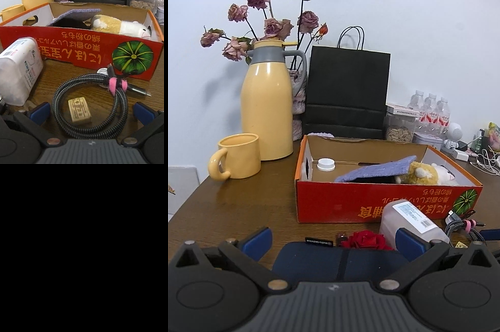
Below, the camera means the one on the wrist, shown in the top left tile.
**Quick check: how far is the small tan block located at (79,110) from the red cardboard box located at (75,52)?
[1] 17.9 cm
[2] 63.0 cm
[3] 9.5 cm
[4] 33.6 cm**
3

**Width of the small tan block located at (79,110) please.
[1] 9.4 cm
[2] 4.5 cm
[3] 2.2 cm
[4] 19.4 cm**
3

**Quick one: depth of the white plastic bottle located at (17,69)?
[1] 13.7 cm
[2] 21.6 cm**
1

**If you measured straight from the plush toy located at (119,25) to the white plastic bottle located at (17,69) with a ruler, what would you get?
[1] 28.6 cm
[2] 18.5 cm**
2

